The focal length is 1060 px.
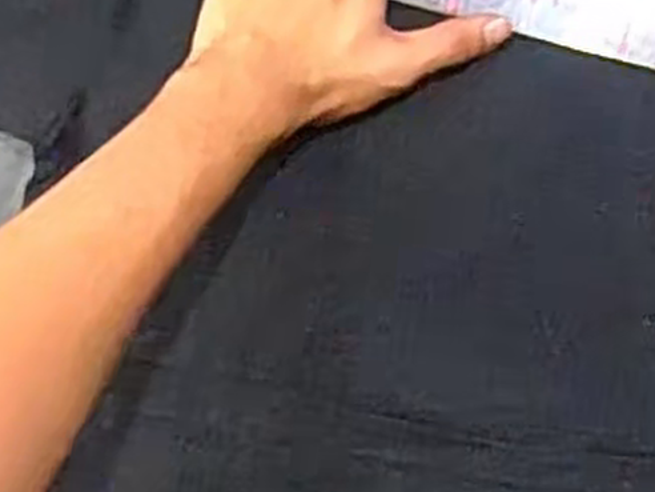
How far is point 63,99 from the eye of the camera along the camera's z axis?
56.1cm

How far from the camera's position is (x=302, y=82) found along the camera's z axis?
500 mm

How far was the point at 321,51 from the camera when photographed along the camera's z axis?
0.506m

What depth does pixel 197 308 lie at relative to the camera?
0.555 m

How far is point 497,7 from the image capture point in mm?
531

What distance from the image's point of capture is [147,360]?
55.1 cm

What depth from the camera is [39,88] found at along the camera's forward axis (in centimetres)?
56.6

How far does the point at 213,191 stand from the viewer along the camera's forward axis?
46.4 cm

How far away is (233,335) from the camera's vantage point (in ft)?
1.836
